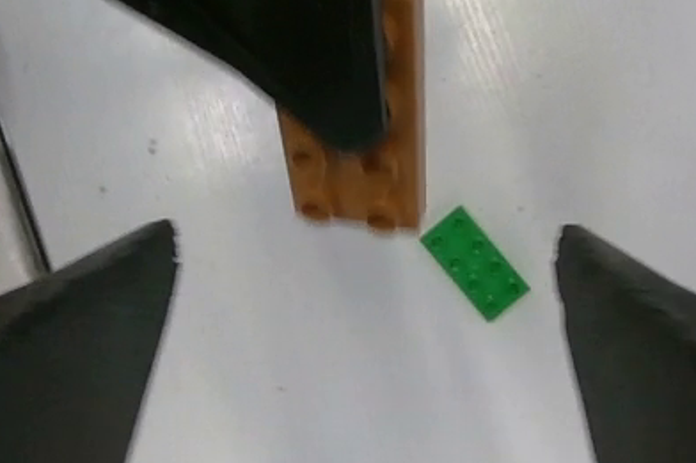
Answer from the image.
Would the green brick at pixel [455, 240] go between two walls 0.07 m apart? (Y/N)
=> Y.
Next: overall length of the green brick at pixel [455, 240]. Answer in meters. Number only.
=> 0.064
